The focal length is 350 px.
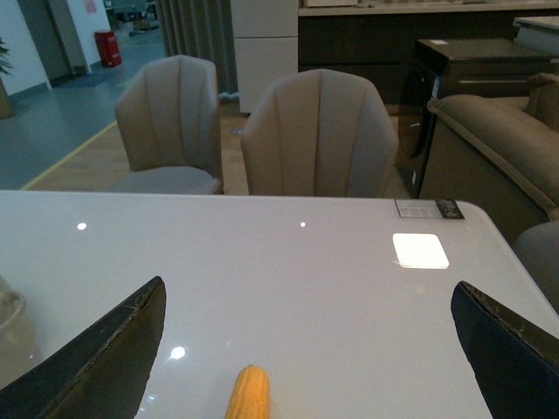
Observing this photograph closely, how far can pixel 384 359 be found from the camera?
0.464 m

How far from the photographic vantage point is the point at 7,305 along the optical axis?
0.404m

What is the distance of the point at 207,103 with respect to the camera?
51.55 inches

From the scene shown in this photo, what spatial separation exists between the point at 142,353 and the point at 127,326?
0.012 m

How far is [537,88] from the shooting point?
146.6cm

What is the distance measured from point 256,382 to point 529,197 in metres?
1.084

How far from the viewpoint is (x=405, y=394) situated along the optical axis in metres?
0.422

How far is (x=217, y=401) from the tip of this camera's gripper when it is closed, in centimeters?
37.6

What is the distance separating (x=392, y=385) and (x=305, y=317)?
15.1 cm

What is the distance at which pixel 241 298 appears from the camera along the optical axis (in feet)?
1.842

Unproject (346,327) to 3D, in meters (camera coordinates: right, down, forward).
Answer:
(0.098, 0.168, 0.510)

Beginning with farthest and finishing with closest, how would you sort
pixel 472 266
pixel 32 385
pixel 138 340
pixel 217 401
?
pixel 472 266, pixel 217 401, pixel 138 340, pixel 32 385

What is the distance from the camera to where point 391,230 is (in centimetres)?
71.6

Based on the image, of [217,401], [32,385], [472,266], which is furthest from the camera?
[472,266]

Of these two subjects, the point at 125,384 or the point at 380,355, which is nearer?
the point at 125,384

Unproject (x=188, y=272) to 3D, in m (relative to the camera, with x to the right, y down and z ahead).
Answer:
(-0.162, 0.105, 0.617)

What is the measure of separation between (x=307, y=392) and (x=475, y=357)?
379 mm

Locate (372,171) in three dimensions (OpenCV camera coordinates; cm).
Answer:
(27.1, -12.3, 101.6)

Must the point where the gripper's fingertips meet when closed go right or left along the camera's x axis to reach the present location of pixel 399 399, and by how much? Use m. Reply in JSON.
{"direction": "right", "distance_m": 0.137}

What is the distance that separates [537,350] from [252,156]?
97.4 centimetres

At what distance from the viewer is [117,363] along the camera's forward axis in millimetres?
75

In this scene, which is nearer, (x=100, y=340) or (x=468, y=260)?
(x=100, y=340)

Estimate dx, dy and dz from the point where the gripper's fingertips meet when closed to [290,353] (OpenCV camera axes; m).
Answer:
(0.007, 0.168, 0.372)

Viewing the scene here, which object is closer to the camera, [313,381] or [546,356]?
[546,356]

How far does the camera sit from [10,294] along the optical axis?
41.5cm

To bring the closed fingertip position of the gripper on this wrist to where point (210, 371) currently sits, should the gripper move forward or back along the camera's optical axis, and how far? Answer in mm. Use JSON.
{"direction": "forward", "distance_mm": 346}

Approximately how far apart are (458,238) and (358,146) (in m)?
0.440
